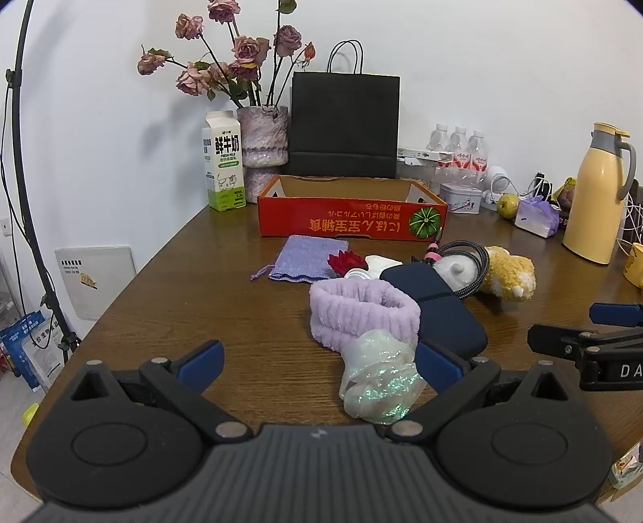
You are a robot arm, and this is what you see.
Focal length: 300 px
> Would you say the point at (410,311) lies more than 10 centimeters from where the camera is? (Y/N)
Y
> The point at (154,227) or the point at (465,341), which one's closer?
point at (465,341)
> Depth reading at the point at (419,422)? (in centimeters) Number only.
6.2
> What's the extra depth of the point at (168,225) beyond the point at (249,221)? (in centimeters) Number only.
26.1
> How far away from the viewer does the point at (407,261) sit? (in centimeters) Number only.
44.9
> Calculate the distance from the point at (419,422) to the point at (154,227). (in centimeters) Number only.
98.6
